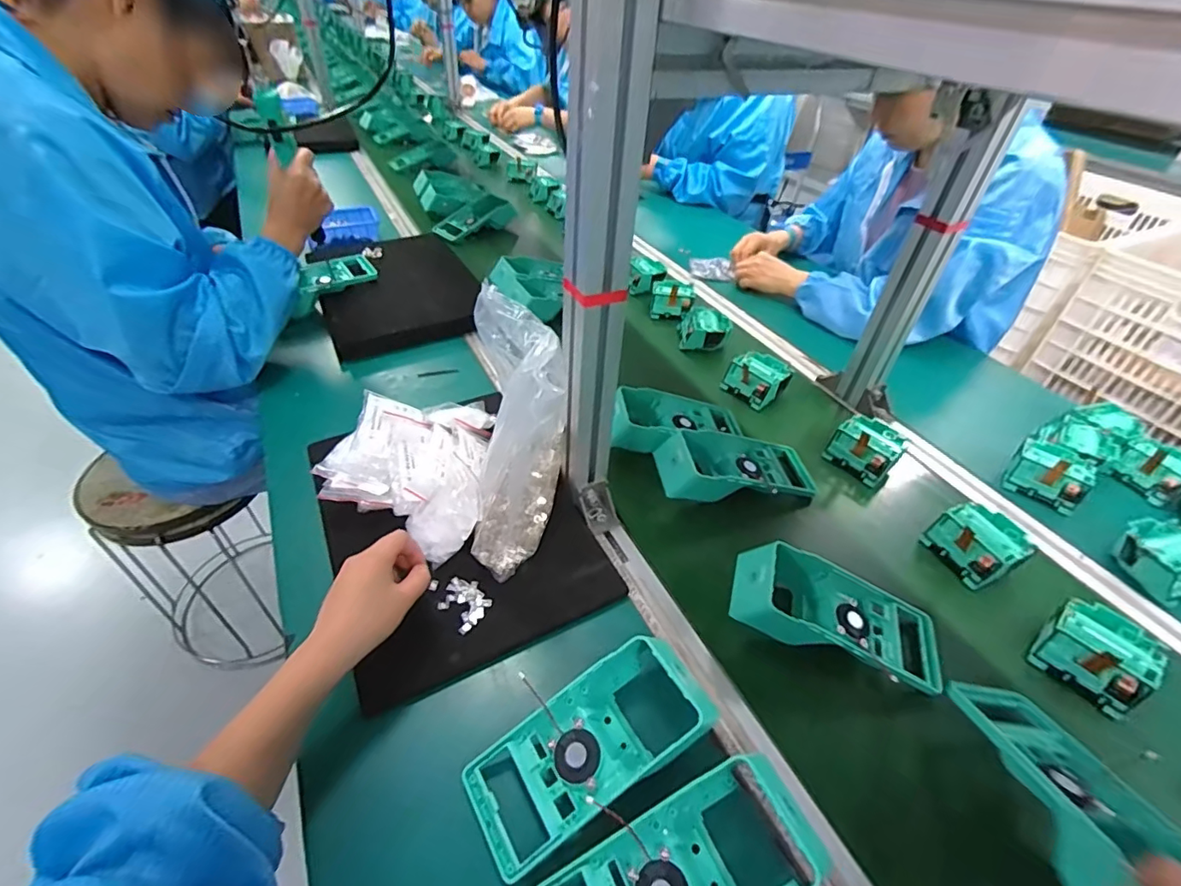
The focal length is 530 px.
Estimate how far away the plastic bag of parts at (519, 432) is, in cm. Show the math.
Opposite edges: (502, 293), (500, 582)
Physical size ≈ 27.7 cm
Apparent size = √((502 − 500)² + (582 − 293)²) = 289 px
Distance = focal length × physical size ÷ apparent size = 530 × 27.7 ÷ 289 = 50.8 cm
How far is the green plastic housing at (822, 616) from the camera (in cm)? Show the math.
Opposite edges: (733, 572), (938, 653)
Physical size ≈ 20.7 cm
Apparent size = √((938 − 733)² + (653 − 572)²) = 220 px
Distance = focal length × physical size ÷ apparent size = 530 × 20.7 ÷ 220 = 49.9 cm
